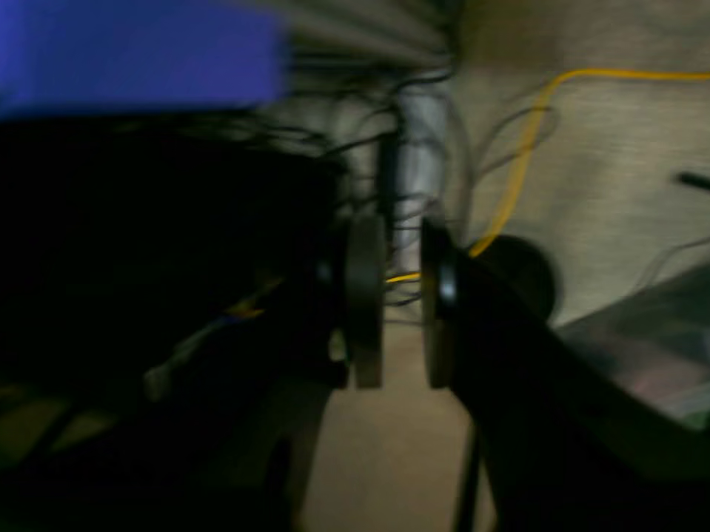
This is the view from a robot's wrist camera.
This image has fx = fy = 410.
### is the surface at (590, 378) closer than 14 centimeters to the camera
yep

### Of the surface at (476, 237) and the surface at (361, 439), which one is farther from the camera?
surface at (361, 439)

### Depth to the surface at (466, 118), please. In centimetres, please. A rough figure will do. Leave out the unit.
67

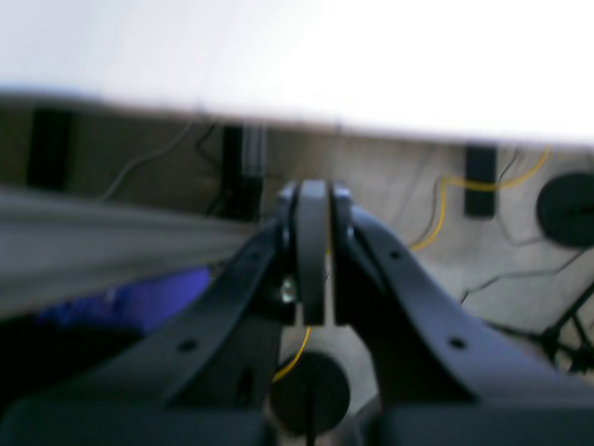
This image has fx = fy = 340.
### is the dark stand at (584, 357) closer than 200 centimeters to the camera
yep

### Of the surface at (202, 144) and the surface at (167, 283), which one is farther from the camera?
surface at (202, 144)

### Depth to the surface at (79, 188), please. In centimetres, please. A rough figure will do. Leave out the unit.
99

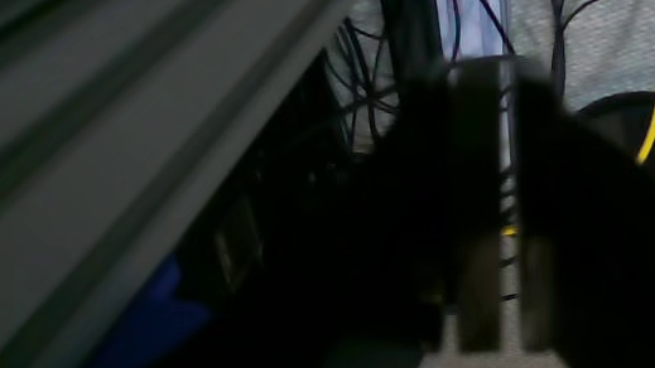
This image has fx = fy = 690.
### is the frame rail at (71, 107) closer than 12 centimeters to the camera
nope

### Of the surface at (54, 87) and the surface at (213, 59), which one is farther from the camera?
surface at (213, 59)

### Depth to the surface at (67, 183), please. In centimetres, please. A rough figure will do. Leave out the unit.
16

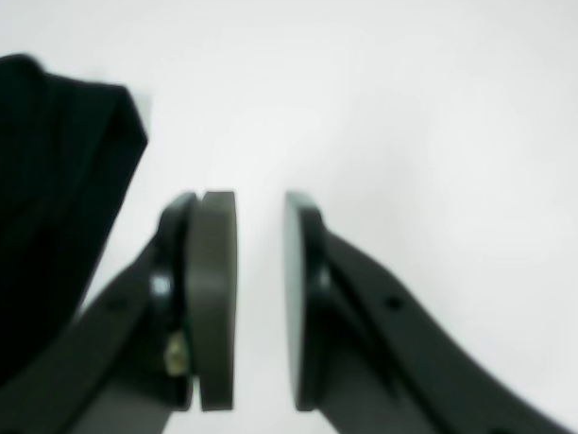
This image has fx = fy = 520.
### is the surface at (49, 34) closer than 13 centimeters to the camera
nope

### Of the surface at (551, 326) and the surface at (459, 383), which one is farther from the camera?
surface at (551, 326)

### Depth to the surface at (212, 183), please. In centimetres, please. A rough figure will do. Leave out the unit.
28

